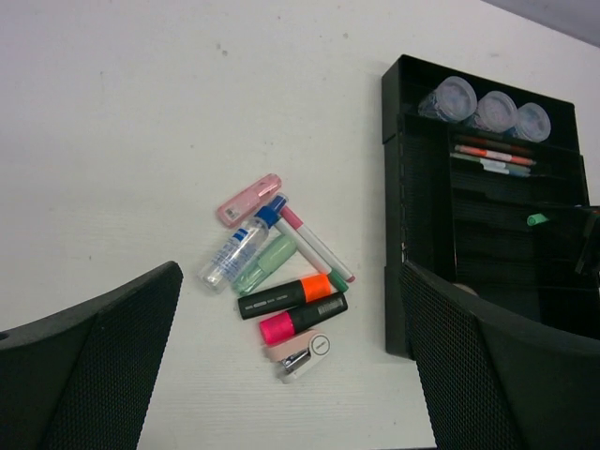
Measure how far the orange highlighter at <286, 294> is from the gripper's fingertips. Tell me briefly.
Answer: The gap is 26.0 centimeters.
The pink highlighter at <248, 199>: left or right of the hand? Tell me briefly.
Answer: Easy: left.
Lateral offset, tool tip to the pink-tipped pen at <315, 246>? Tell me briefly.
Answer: Roughly 2.1 centimeters to the right for the pink-tipped pen at <315, 246>.
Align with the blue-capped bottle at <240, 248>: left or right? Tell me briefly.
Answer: Left for the blue-capped bottle at <240, 248>.
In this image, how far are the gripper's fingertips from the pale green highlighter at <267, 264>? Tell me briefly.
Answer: Distance is 26.1 centimeters.
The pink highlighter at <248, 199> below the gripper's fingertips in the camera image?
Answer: No.
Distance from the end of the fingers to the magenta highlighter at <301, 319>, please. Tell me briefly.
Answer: 26.5 centimeters, roughly.
